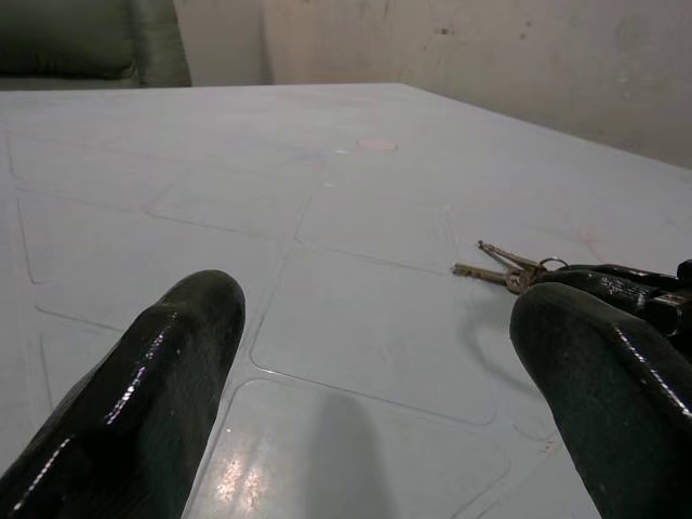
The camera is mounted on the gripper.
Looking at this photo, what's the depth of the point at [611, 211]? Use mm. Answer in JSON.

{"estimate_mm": 394}

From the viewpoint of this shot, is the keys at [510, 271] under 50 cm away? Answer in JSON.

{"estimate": true}

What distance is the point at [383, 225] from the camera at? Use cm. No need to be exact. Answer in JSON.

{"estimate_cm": 32}

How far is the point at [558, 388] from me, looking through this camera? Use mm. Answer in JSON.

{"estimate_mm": 86}

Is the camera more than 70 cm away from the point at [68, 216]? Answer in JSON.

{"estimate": false}

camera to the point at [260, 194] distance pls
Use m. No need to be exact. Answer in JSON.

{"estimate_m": 0.35}

